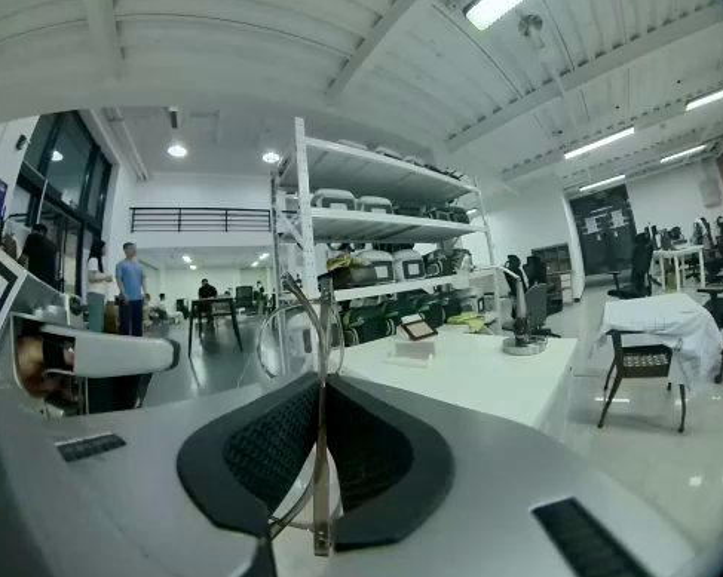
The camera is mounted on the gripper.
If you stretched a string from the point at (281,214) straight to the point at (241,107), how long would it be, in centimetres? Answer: 119.7 centimetres
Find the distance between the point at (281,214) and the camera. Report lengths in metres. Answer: 1.346 metres
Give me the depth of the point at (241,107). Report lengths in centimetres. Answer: 138.9 centimetres
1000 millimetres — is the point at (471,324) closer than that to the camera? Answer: no
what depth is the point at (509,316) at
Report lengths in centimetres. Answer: 281.1 centimetres
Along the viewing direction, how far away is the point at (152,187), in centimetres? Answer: 422.3 centimetres
